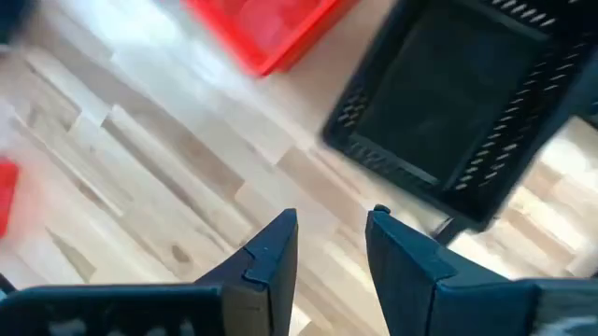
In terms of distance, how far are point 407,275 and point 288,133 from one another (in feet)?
1.131

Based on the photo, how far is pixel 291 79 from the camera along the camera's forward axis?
0.401 m

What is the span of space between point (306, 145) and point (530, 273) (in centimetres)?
32.0

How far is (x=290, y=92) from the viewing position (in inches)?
15.82

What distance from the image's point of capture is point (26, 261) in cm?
48.7

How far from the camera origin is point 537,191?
36.2 centimetres

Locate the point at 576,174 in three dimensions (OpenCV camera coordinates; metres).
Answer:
(0.323, 0.006, 0.354)

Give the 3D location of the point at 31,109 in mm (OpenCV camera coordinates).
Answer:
(-431, -94, 471)

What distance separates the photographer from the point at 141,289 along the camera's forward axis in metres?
0.034

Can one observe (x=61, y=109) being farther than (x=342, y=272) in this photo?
Yes

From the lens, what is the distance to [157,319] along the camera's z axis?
35 millimetres

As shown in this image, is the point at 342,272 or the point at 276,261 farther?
the point at 342,272

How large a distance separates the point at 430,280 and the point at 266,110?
369 millimetres

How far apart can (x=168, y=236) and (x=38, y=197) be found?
235mm

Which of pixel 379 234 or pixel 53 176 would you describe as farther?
pixel 53 176

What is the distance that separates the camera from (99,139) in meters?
0.453

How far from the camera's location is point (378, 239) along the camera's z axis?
8.9cm
